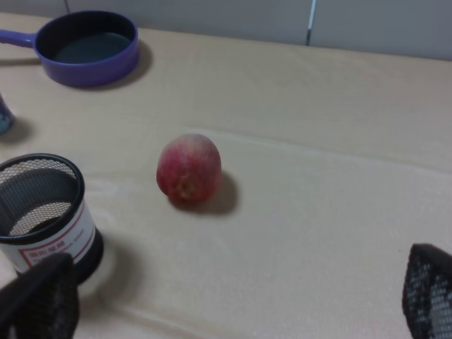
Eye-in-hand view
What would you say the width of the peach seen at (188, 169) is? (in metres)
roughly 0.065 metres
What's the range from the camera to the peach seen at (188, 169)? (in metres)
That's 0.426 metres.
